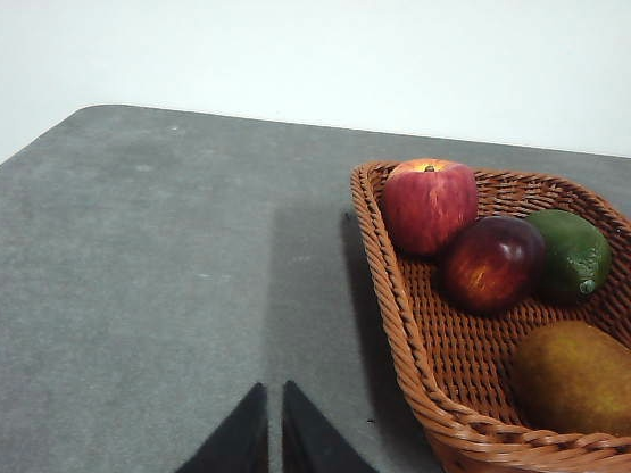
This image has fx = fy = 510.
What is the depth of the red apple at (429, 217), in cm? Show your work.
Actual span ~ 7.5 cm
Edge pixels: (429, 158), (429, 256)
Apparent span = 256 - 158 = 98 px
Distance from the camera = focal length * actual span / apparent span = 510 * 7.5 / 98 = 39.0 cm
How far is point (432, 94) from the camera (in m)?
0.689
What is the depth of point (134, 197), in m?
0.474
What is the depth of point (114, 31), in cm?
65.1
